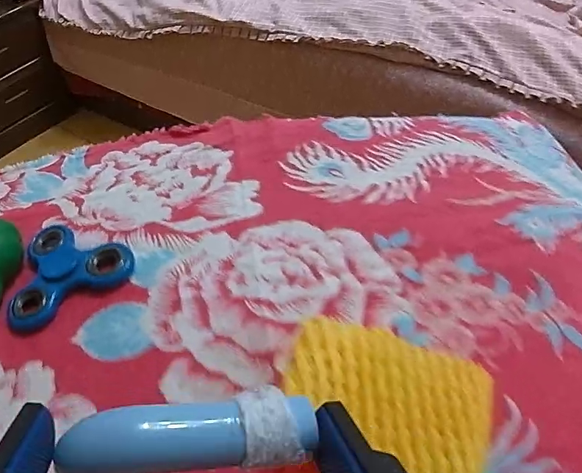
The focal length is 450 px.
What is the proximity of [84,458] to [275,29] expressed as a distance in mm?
838

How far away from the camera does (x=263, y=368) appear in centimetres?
17.7

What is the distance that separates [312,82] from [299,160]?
0.564 meters

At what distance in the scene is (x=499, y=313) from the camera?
0.195 m

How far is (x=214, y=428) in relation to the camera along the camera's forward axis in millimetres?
103

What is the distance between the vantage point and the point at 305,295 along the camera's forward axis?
0.672 ft

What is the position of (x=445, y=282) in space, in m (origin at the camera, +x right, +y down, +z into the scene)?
(0.076, 0.020, 0.209)

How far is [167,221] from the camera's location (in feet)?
0.811

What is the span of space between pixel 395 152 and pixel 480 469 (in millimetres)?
205

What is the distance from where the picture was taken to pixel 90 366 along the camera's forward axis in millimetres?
178

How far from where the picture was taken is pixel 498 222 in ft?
0.787

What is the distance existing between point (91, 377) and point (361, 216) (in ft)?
0.522

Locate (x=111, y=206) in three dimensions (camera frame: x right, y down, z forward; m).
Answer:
(-0.109, -0.020, 0.261)

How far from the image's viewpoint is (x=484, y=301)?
0.658 ft

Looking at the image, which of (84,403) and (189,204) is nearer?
(84,403)

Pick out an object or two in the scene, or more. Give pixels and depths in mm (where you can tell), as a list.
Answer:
- blue handle (180, 438): 99 mm
- yellow mesh (400, 386)

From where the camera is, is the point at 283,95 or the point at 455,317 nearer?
the point at 455,317

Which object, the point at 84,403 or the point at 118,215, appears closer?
the point at 84,403
